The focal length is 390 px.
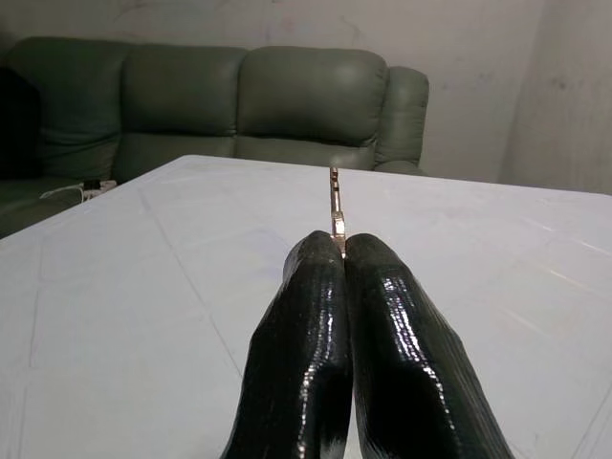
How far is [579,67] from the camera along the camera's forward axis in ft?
3.197

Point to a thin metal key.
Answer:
[334,203]

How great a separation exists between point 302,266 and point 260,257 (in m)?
0.302

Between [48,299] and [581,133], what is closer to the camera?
[48,299]

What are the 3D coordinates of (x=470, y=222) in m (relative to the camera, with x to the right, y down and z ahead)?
(0.214, -0.006, 0.501)

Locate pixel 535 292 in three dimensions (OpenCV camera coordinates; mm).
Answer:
(207, 58, 347)

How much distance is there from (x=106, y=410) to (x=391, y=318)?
204 millimetres

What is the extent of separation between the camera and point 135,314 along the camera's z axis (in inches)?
11.11

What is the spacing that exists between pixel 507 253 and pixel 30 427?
42.7 cm

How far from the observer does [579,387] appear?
24.4 centimetres

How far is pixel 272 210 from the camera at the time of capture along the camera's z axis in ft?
1.607

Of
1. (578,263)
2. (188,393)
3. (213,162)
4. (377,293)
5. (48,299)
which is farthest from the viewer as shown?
(213,162)

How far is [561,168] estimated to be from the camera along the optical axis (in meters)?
1.006

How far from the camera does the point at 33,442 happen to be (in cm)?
18.9

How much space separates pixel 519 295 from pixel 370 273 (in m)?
0.324

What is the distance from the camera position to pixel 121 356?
24.3 cm

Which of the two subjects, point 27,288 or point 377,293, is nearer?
point 377,293

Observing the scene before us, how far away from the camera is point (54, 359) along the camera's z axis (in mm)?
237
